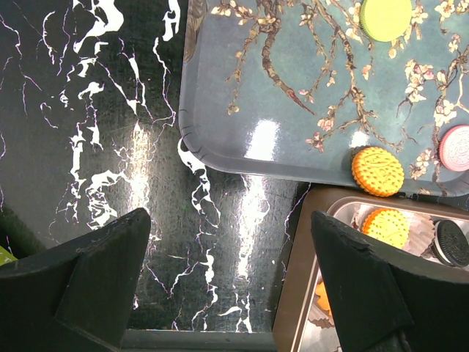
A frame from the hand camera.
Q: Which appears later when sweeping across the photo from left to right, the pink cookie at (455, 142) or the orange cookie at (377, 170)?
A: the pink cookie
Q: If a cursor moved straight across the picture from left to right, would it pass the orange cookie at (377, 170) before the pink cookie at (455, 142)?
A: yes
